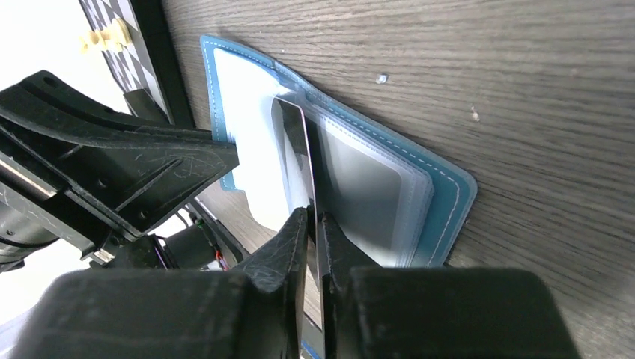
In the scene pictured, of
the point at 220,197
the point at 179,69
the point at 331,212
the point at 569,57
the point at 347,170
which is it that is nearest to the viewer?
the point at 569,57

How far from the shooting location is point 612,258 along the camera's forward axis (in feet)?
0.231

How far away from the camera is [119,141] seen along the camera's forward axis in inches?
6.86

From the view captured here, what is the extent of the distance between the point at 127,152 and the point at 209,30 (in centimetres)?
8.5

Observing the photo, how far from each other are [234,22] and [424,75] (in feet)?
0.372

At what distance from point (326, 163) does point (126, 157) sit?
12.2 centimetres

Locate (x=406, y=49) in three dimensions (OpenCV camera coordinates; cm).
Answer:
(2.4, -3.6, 9.0)

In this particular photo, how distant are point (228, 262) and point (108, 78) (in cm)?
39.6

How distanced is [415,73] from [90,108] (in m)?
0.188

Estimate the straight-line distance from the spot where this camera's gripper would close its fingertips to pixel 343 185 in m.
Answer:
0.026

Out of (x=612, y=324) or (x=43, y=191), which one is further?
(x=43, y=191)

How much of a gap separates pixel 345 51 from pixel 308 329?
0.879 ft

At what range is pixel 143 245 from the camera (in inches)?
16.39

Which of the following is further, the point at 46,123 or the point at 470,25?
the point at 46,123

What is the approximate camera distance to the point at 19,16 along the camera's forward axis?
47.2 cm

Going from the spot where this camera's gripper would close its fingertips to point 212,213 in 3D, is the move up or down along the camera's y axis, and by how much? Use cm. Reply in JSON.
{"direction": "down", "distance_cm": 2.9}

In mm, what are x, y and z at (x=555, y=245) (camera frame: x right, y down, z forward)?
(59, 16, 80)

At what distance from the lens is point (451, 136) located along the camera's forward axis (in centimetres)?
9.0

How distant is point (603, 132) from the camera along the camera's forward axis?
2.45 inches

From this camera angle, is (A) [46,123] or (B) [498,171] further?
(A) [46,123]

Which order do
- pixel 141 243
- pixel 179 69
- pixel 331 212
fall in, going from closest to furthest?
pixel 331 212 → pixel 179 69 → pixel 141 243

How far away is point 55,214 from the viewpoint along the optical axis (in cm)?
17.1

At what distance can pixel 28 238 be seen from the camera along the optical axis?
0.619 ft

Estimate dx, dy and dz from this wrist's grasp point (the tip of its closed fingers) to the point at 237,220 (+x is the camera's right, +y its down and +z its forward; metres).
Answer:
(-0.085, 0.026, 0.198)

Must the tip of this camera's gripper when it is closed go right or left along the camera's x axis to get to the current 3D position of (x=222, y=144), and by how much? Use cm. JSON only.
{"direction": "left", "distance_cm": 5.6}

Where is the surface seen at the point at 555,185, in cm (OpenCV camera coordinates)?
(5.4, 0.1, 7.3)

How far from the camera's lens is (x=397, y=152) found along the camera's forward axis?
0.346 feet
